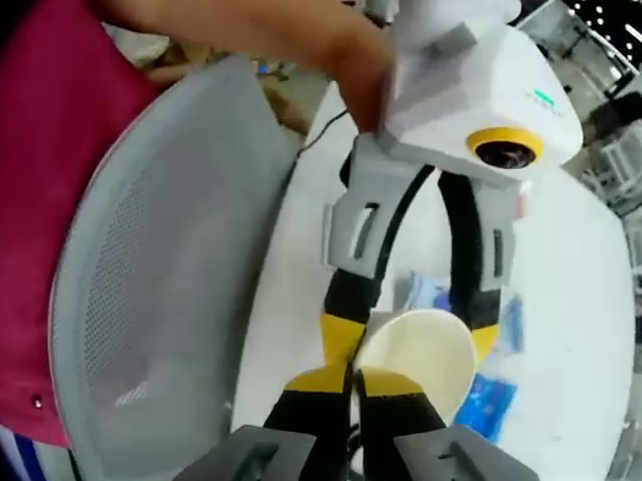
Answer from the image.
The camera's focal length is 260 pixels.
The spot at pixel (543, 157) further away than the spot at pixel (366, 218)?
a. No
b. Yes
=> a. No
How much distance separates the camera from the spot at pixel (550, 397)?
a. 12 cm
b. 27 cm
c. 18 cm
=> b. 27 cm
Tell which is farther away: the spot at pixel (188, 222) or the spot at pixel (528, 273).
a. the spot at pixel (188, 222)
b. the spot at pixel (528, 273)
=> b. the spot at pixel (528, 273)
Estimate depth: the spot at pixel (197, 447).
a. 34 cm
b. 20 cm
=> b. 20 cm
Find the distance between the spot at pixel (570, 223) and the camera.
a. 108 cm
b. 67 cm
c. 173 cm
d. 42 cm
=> d. 42 cm
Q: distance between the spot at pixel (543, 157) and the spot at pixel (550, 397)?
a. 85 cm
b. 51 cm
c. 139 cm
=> b. 51 cm
